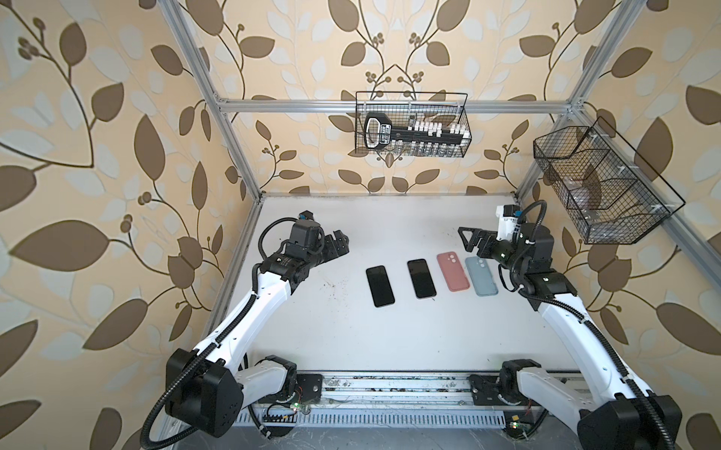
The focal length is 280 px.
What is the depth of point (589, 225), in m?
0.638
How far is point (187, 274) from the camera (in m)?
0.858
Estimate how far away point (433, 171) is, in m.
1.163
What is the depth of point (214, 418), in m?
0.392
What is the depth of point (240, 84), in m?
0.896
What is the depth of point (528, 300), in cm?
57.0
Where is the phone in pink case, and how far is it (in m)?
(423, 286), 0.947 m
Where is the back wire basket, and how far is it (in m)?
(407, 123), 0.822 m
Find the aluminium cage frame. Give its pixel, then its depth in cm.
(222, 108), 93.8 cm
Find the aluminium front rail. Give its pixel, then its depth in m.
(350, 398), 0.741 m
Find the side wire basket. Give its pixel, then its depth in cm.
(611, 196), 74.0 cm
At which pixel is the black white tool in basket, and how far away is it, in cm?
(379, 132), 85.2 cm
